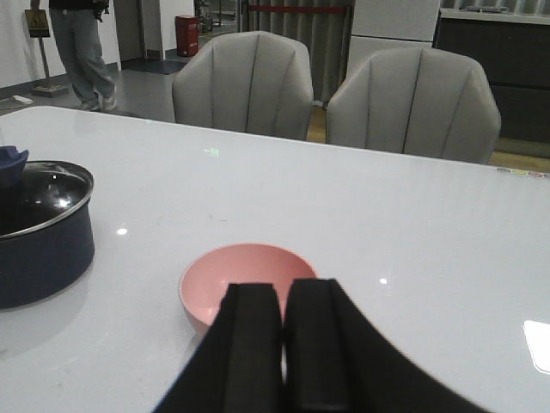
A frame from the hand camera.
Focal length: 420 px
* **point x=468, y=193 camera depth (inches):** 29
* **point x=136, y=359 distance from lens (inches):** 15
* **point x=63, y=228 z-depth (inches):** 17
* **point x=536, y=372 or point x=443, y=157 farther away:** point x=443, y=157
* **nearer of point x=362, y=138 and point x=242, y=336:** point x=242, y=336
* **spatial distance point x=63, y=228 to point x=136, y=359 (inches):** 6
